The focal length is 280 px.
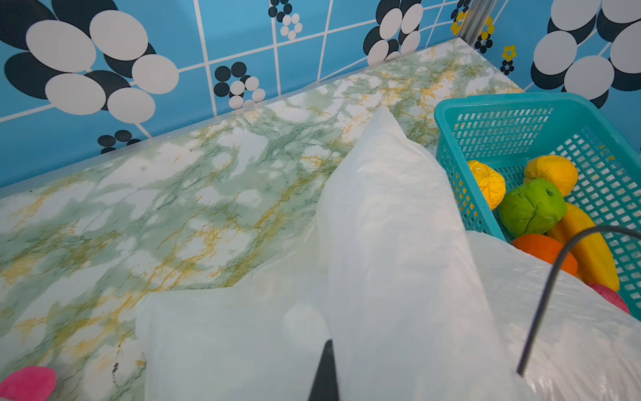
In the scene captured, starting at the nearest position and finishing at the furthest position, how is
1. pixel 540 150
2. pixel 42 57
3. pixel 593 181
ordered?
pixel 42 57 → pixel 593 181 → pixel 540 150

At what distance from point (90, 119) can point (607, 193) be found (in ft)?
2.362

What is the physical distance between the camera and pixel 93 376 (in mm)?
286

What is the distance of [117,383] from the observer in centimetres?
28.4

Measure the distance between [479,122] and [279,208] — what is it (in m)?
0.308

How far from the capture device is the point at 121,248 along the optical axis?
13.62 inches

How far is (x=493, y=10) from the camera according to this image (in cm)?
59.4

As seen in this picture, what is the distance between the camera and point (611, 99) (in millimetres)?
481

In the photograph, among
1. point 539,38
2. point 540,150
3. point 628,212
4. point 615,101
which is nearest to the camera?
point 628,212

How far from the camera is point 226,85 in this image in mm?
452

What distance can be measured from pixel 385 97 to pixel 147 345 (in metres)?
0.482

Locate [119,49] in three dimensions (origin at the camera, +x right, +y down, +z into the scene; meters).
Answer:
(-0.245, -0.172, 0.350)

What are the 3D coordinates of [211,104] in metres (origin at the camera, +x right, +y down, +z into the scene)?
(-0.177, -0.150, 0.464)

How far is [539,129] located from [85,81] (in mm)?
641

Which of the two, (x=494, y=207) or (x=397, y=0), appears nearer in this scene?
(x=494, y=207)

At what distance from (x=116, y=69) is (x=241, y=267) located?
28.3cm

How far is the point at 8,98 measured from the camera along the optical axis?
335 mm

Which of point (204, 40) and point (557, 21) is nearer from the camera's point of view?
point (204, 40)

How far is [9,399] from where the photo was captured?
9.83 inches

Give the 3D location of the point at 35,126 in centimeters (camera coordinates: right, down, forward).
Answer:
(-35.4, -8.6, 36.7)

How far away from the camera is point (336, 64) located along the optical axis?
21.00 inches

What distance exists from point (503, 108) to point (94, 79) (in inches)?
21.37

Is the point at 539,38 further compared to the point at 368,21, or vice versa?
the point at 539,38
